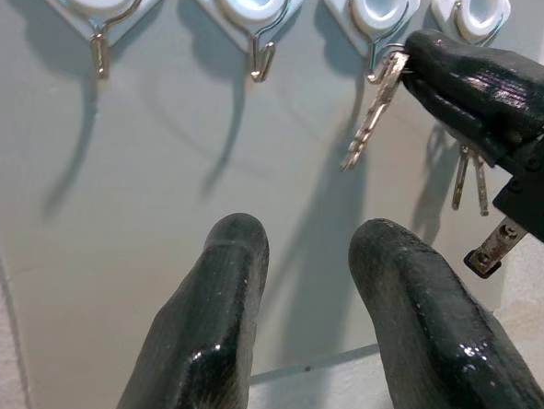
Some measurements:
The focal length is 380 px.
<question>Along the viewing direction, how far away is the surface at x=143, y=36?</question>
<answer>approximately 14.8 centimeters</answer>
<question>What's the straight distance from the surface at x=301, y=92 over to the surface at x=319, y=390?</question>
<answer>approximately 17.3 centimeters</answer>
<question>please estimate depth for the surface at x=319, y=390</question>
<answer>approximately 22.6 centimeters</answer>
